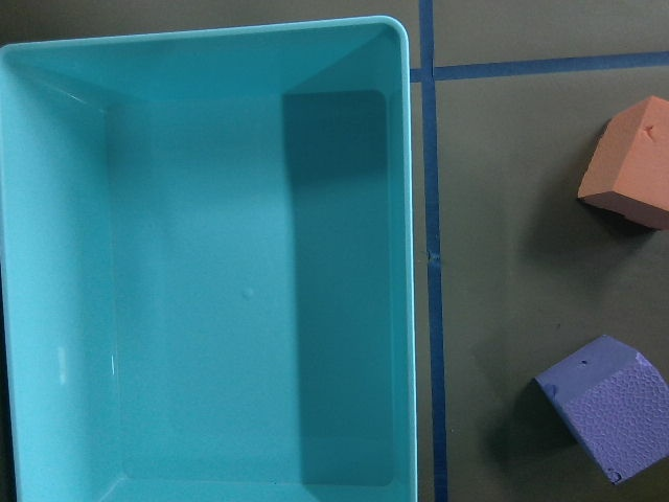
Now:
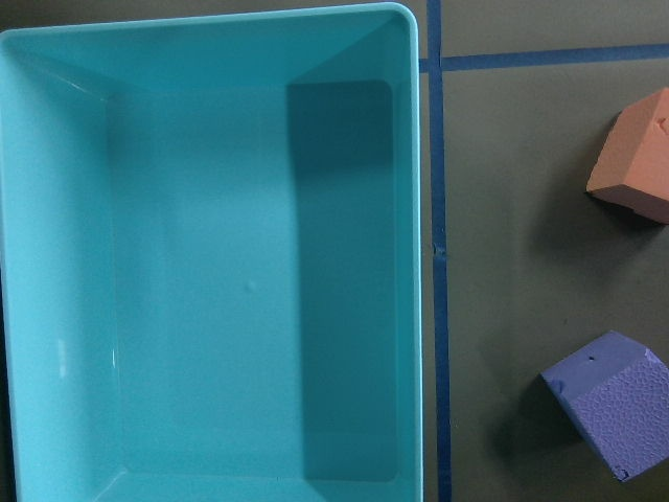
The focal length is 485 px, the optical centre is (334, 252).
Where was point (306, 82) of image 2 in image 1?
[302, 91]
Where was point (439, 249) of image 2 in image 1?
[433, 255]
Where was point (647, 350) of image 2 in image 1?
[638, 354]
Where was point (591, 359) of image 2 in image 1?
[583, 363]
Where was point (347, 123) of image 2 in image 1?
[342, 132]
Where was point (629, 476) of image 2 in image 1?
[622, 478]
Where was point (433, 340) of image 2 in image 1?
[428, 345]
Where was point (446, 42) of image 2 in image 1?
[439, 52]
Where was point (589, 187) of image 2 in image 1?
[580, 194]
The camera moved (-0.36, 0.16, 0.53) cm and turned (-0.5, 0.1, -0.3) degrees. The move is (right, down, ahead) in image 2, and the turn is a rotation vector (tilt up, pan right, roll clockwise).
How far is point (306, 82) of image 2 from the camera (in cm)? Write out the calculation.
Same point in image 1: (302, 91)
Lens distortion: small
Corrected for the turn = (302, 91) rotated by (0.5, -0.1, 0.3) degrees = (302, 86)
Shift in x = 302 - 306 = -4 px, too small to triangulate
Depth by eye: about 35.9 cm
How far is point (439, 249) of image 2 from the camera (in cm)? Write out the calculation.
Same point in image 1: (433, 255)
Lens distortion: small
Corrected for the turn = (433, 255) rotated by (0.5, -0.1, 0.3) degrees = (432, 251)
Shift in x = 432 - 439 = -7 px, too small to triangulate
Depth by eye: about 36.1 cm
